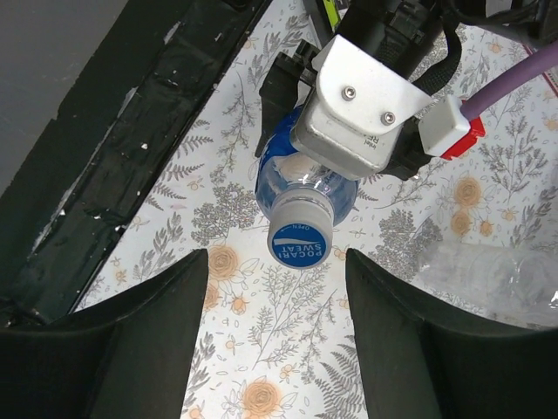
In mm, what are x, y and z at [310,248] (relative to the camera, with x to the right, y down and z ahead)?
(14, 15, 151)

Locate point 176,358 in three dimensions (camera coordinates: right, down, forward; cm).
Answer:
(-3.2, 4.5, 10.6)

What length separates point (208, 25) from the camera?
0.386 m

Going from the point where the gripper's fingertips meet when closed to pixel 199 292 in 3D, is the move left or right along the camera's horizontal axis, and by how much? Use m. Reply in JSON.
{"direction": "left", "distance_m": 0.030}

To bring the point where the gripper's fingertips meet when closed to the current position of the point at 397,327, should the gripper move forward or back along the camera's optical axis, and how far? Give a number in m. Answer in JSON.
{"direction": "back", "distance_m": 0.065}

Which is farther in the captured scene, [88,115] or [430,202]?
[430,202]

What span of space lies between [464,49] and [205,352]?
49.5 cm

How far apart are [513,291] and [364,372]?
0.783 ft

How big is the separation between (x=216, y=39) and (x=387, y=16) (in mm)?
256

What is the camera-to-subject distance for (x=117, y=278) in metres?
0.378

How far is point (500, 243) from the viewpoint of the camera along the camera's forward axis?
45.5 centimetres

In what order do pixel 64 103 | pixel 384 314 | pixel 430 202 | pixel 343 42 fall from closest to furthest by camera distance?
pixel 384 314, pixel 343 42, pixel 64 103, pixel 430 202

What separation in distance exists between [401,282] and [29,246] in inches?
15.72

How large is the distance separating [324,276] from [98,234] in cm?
26.2

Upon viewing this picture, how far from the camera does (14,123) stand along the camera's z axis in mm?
356

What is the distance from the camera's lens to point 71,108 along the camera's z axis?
14.34 inches

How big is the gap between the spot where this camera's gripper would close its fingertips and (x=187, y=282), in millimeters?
45

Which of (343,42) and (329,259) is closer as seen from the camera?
(343,42)

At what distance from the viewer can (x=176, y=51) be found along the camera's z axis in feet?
1.250

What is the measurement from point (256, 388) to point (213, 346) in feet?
0.242

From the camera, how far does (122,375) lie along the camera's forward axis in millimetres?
70

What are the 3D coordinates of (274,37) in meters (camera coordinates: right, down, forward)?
(-0.006, -0.205, 0.396)

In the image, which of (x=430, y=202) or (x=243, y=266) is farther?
(x=430, y=202)

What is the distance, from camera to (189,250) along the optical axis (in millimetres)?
389

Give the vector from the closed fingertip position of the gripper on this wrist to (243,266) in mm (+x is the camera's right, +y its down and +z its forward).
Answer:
(-40, 43, 250)

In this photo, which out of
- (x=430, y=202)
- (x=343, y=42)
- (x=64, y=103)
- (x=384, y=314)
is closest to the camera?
(x=384, y=314)

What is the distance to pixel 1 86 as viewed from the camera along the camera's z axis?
1.160ft
